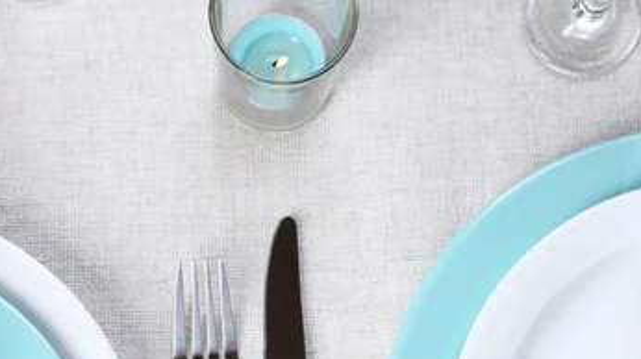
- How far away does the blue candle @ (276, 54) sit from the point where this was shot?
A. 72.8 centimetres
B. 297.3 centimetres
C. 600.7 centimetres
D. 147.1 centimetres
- A.
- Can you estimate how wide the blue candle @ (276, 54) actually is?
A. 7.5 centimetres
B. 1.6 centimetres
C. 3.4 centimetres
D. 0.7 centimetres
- C.
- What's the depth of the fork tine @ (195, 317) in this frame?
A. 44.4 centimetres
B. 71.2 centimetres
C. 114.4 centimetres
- B.
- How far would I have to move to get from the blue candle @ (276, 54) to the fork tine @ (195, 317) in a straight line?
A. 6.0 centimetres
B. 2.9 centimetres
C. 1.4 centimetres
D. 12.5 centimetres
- D.
